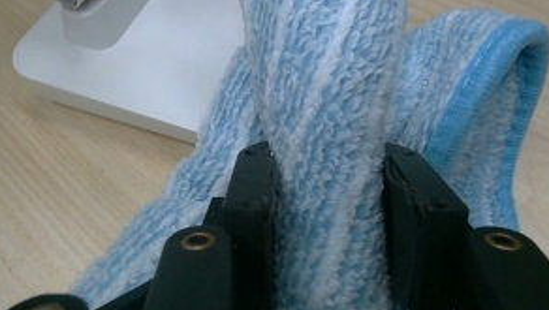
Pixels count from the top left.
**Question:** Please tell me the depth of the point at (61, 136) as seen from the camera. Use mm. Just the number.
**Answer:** 160

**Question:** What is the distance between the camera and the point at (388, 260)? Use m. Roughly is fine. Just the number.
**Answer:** 0.08

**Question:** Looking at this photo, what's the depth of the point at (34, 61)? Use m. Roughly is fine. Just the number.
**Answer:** 0.16

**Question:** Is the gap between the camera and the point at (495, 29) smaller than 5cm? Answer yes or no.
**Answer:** no

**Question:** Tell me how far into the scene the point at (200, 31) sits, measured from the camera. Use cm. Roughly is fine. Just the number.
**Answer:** 17

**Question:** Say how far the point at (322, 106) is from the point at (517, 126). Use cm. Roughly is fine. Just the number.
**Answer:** 6

